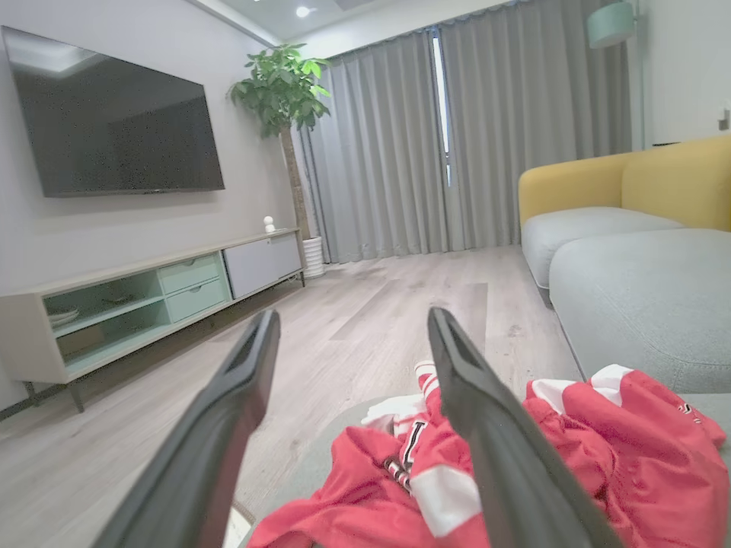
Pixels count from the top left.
Which one is closer up, the surface at (422, 446) or the surface at (683, 208)? Tell me briefly.
Closer: the surface at (422, 446)
Determine whether the surface at (646, 380) is positioned at a distance of less than 0.47 m from the camera. (Y/N)
Y
Which of the surface at (483, 304) and the surface at (617, 144) is at the greater distance from the camera? Tell me briefly.
The surface at (617, 144), by depth.
In this image, which is closer: the surface at (34, 235) or the surface at (449, 511)? Answer in a sentence.
The closer one is the surface at (449, 511).
